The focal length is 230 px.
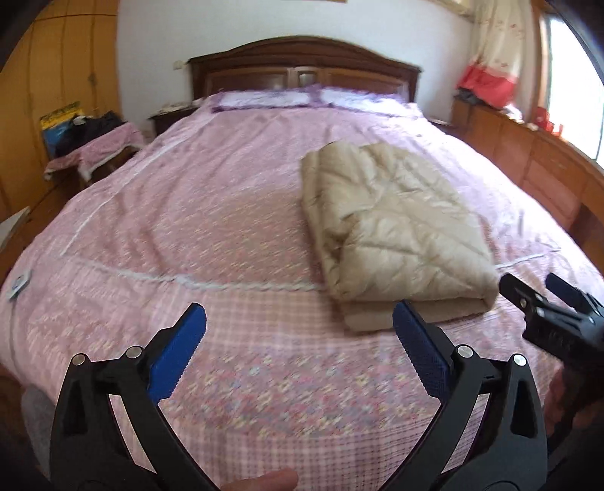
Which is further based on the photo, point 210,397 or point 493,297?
point 493,297

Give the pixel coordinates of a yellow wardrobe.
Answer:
(42,68)

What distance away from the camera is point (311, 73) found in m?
1.543

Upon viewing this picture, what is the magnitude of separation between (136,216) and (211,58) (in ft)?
6.155

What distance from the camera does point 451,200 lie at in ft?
0.839

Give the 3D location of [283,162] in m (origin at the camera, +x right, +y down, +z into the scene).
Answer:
(-0.037, -0.201, 0.551)

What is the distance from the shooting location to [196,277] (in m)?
0.261

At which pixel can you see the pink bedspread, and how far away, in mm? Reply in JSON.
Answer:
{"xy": [196, 212], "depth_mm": 367}

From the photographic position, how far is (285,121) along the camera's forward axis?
936mm

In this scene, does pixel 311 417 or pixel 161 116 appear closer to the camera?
pixel 311 417

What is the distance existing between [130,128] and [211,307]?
1748 millimetres

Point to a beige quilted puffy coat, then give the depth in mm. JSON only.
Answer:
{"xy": [393, 230], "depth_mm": 187}

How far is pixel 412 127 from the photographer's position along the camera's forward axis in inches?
45.10

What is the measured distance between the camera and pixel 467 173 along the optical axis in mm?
614

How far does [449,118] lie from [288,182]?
98.16 inches

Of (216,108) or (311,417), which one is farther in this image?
(216,108)

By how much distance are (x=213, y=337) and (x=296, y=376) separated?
8.9 cm

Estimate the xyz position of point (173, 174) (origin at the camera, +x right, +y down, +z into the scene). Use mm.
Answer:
(-320, -175, 510)

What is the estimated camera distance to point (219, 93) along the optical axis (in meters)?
1.461

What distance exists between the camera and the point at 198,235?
12.46 inches
